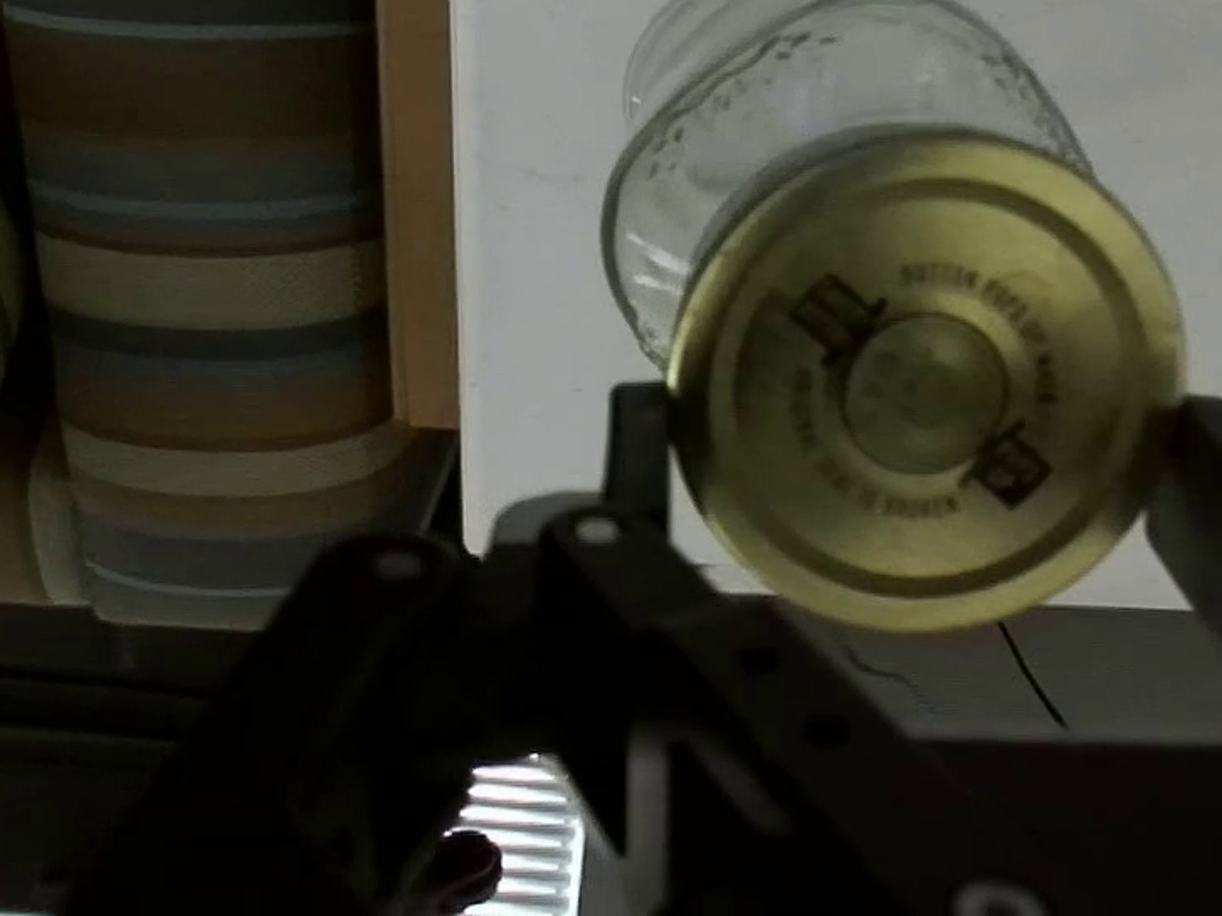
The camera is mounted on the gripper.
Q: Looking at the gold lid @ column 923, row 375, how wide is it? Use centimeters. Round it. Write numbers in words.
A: six centimetres
